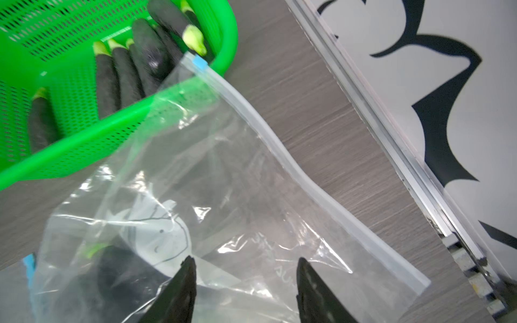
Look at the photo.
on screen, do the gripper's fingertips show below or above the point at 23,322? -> Above.
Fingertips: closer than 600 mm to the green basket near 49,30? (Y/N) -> Y.
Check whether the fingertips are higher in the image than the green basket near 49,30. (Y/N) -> N.
